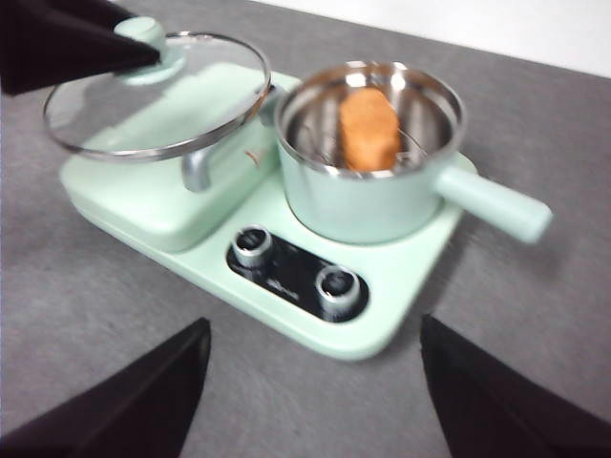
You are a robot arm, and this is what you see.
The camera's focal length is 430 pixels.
Compared with the fingertips, the potato seen at (369, 128) sits off to the side by 4.7 cm right.
To point right at the potato seen at (369, 128), the image-frame shift for the gripper is up.
The approach-axis offset between the TCP and the potato seen at (369, 128) is 25.8 cm.
